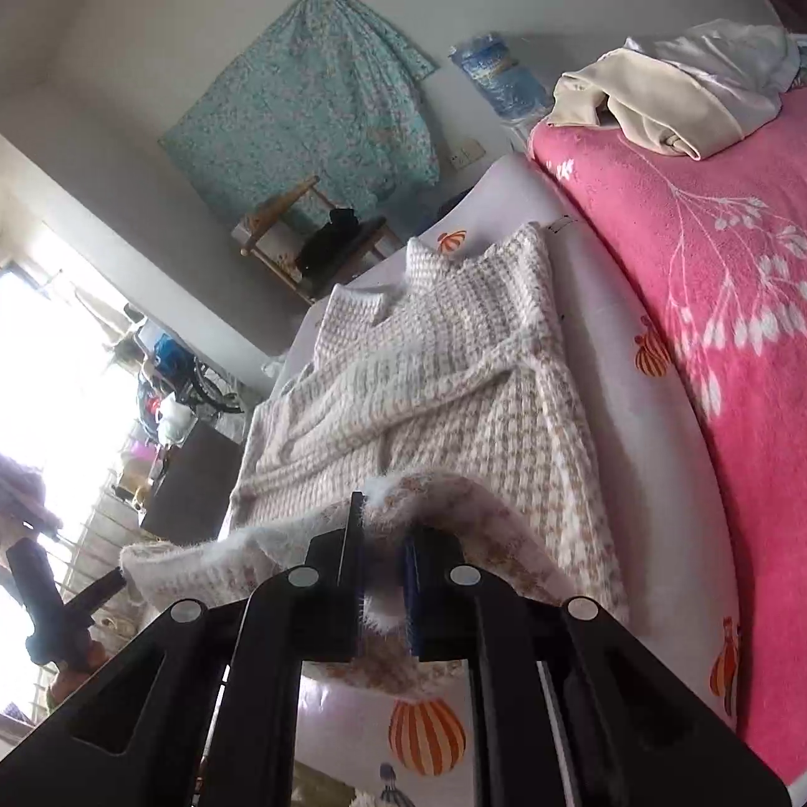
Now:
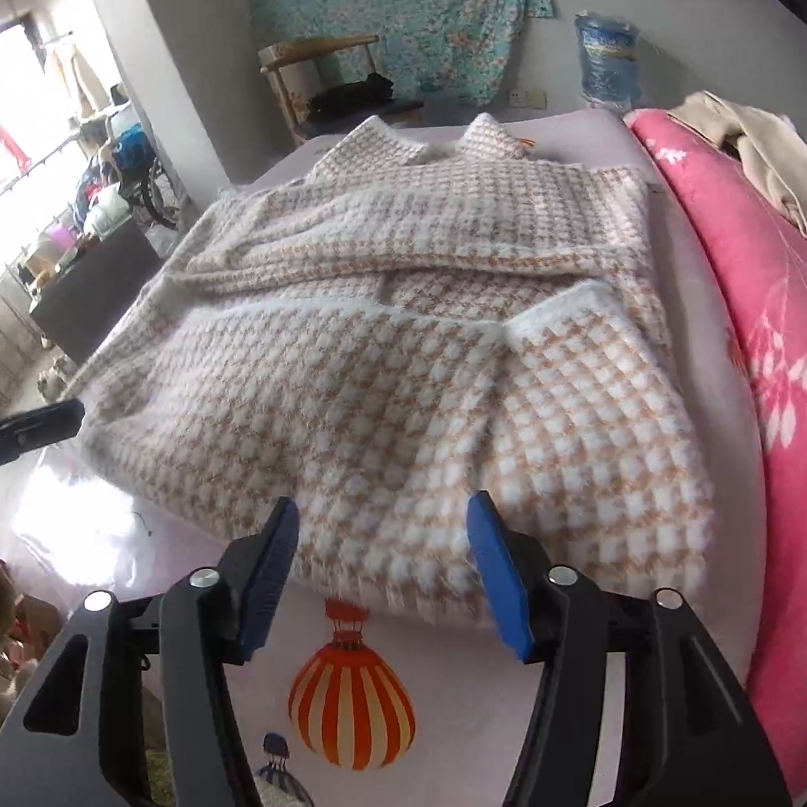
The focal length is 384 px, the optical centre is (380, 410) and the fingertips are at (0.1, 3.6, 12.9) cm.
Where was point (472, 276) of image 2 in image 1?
[436, 411]
